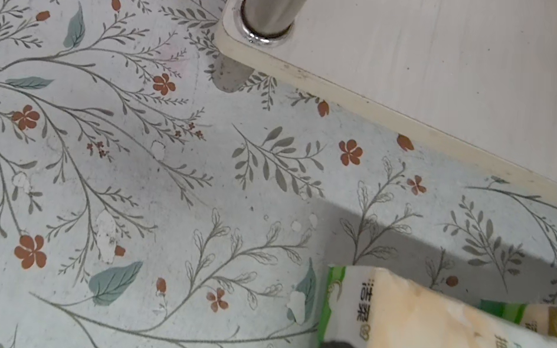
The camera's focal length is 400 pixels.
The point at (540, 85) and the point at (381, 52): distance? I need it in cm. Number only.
8.4
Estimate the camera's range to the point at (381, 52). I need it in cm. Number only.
22.4
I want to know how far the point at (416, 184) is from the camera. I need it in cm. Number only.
29.4
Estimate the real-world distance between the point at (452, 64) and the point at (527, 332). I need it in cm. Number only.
12.1
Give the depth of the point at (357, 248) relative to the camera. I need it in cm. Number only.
27.0
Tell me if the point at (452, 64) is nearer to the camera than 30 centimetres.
Yep
